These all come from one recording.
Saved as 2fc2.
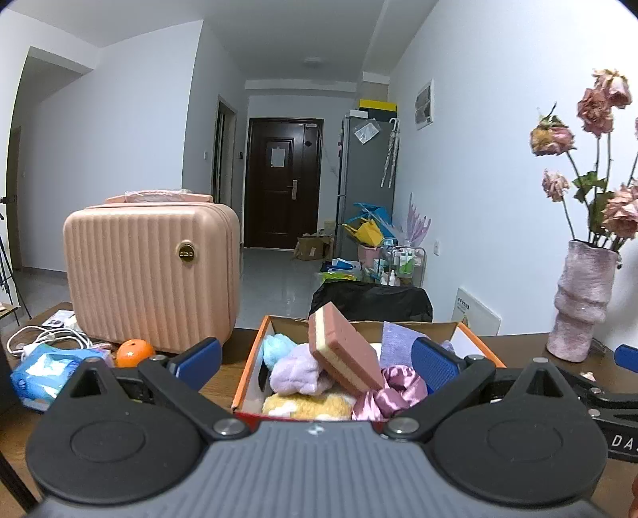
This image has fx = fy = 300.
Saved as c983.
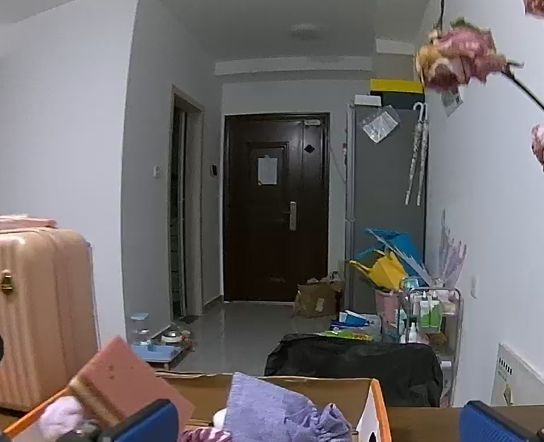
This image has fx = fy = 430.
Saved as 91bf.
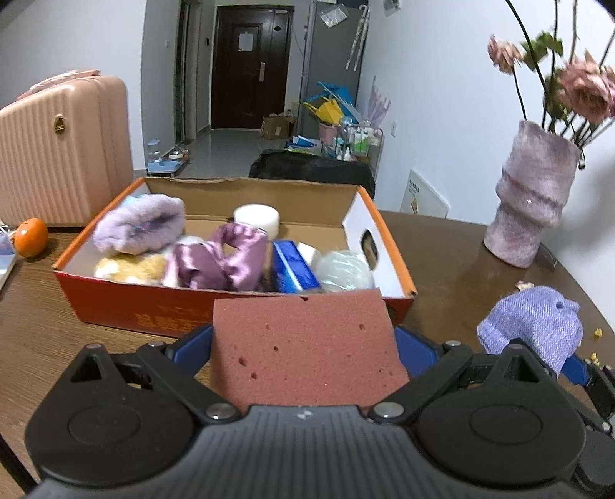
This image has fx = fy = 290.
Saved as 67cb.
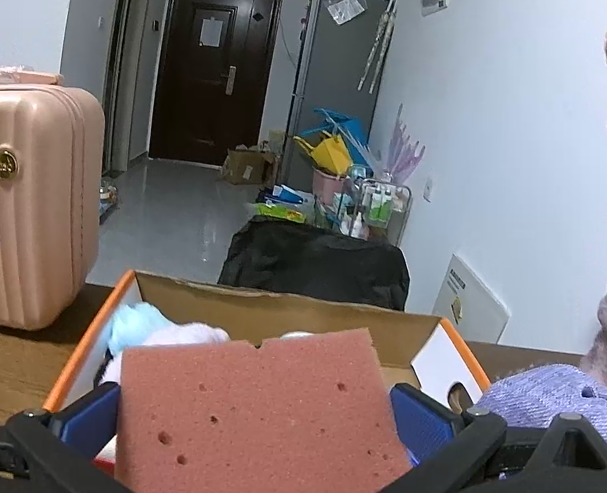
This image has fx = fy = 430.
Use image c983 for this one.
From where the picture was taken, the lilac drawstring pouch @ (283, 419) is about 37.4 cm away.
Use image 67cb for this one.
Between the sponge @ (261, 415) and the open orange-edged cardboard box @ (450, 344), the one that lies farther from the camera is the open orange-edged cardboard box.
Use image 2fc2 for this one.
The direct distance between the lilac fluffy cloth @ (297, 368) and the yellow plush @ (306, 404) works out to 4.0 cm.
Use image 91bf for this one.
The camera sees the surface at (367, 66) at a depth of 210.4 cm.
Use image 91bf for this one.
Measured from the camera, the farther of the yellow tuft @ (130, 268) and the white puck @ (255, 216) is the white puck.
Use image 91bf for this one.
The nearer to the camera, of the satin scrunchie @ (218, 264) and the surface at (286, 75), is the satin scrunchie @ (218, 264).
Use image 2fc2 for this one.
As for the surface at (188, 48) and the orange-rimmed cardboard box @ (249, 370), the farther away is the surface at (188, 48).
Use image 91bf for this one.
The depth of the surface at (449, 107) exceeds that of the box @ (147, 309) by 73.8 cm.
